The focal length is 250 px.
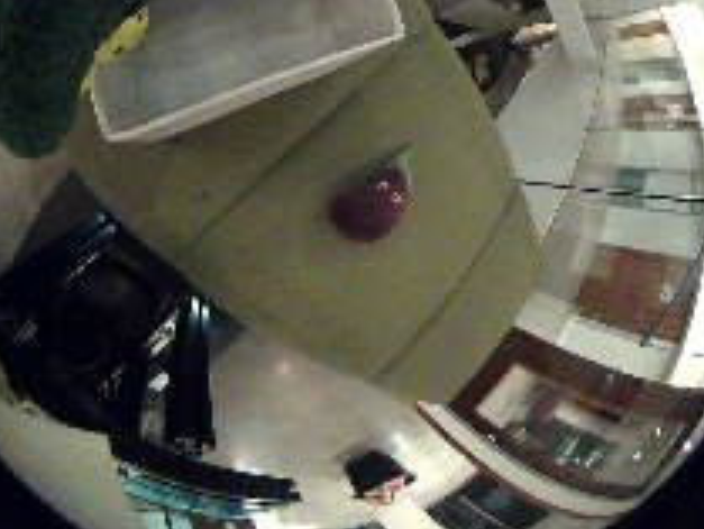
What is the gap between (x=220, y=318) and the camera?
57.7cm

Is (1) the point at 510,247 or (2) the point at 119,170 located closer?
(2) the point at 119,170

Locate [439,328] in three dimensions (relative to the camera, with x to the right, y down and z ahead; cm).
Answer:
(24.9, 19.9, 75.2)

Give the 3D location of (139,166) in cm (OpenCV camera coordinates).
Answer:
(-31.4, -10.9, 27.7)

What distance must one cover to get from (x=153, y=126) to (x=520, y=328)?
93.67 inches

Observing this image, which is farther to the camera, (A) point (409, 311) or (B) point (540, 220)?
(B) point (540, 220)

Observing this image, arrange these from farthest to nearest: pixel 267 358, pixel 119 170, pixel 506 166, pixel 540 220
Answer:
pixel 540 220 → pixel 267 358 → pixel 506 166 → pixel 119 170

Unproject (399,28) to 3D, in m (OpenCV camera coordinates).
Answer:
(0.061, -0.259, 0.196)

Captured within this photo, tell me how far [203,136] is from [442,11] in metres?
6.044

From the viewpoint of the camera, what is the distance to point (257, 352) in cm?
107.1

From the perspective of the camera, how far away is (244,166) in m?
0.344

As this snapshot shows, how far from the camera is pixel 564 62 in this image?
9.585ft

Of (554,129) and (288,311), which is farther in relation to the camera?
(554,129)

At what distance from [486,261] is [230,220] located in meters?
0.710

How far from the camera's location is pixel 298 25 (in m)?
0.256

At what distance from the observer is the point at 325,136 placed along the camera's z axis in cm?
37.7

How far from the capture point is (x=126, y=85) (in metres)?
0.169

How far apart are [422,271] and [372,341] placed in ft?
0.678

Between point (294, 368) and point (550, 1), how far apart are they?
6021 mm

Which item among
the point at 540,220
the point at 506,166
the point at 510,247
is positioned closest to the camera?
the point at 506,166

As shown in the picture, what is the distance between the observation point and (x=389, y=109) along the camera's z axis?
0.405 meters

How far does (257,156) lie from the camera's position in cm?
34.6

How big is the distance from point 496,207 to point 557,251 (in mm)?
1883
